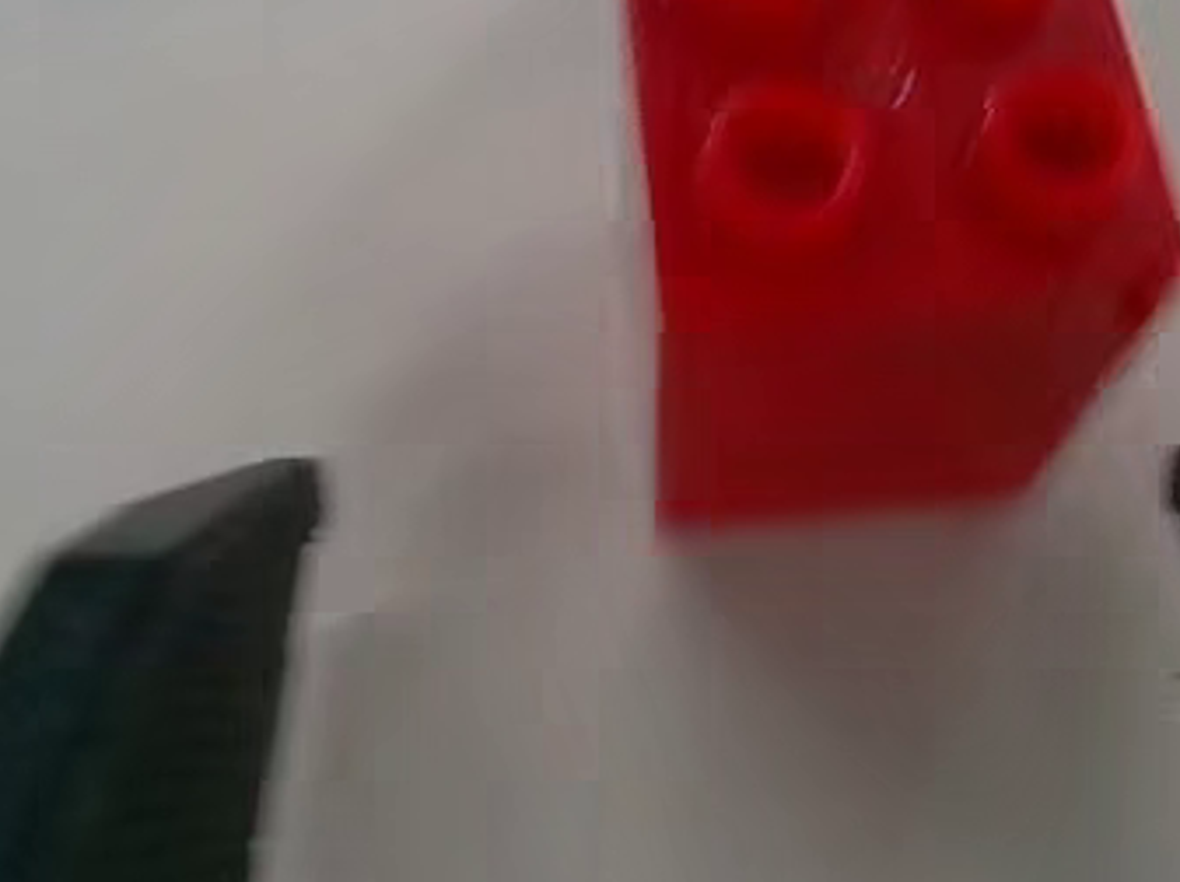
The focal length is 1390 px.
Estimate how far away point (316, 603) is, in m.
0.114
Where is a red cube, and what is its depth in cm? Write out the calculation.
Pixel: (894, 190)
Endpoints: (652, 210), (1166, 175)
Span in the image = sqrt((1166 - 652)^2 + (210 - 175)^2) = 515 px
True span: about 3.2 cm
Distance from the camera = focal length * true span / span in the image = 1390 * 3.2 / 515 = 8.6 cm
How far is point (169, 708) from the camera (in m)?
0.070
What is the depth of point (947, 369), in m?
0.094
